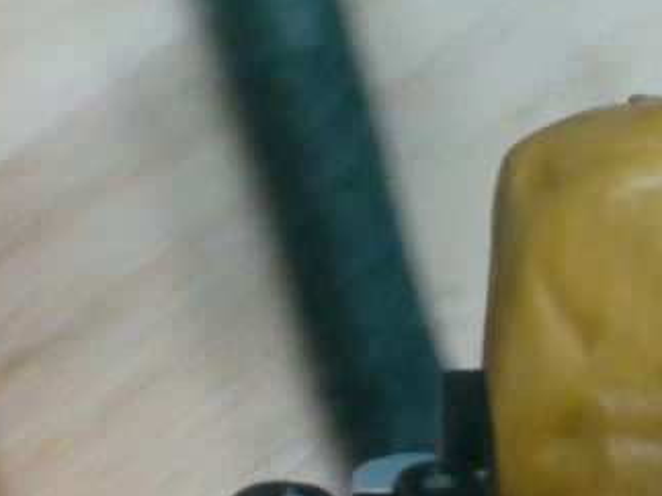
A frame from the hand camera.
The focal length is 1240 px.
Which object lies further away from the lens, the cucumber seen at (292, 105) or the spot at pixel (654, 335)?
I think the cucumber seen at (292, 105).

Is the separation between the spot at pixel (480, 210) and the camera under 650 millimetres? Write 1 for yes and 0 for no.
1

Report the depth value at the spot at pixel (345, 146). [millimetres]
Roughly 316 millimetres.

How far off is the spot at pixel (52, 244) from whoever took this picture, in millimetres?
Approximately 355 millimetres.

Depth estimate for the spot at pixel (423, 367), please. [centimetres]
Close to 31.5 centimetres.

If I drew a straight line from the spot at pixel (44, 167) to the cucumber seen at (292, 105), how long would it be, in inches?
About 3.2 inches, straight-line.

